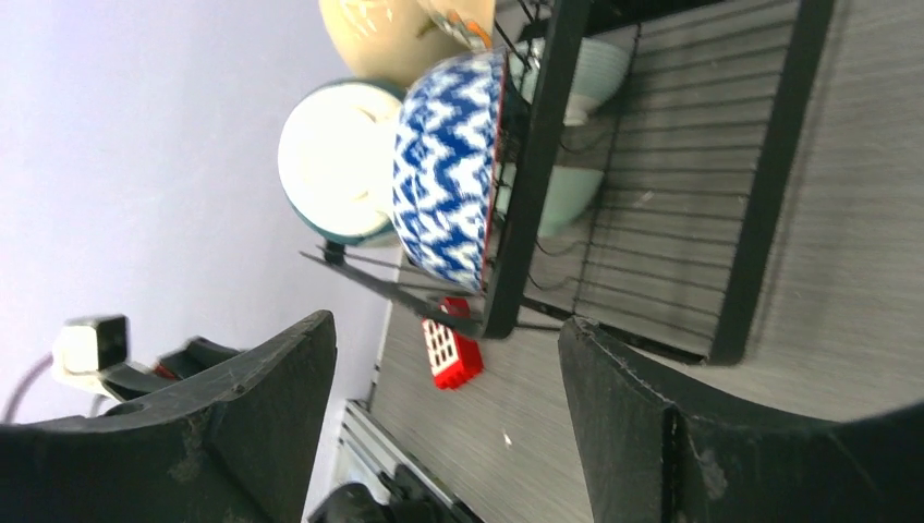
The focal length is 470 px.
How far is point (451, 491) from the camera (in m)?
0.581
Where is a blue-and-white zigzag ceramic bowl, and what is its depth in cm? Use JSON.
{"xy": [447, 141], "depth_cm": 17.7}
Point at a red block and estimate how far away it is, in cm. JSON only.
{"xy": [453, 353], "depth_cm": 56.7}
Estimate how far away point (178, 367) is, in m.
0.402
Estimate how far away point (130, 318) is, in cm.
64.5
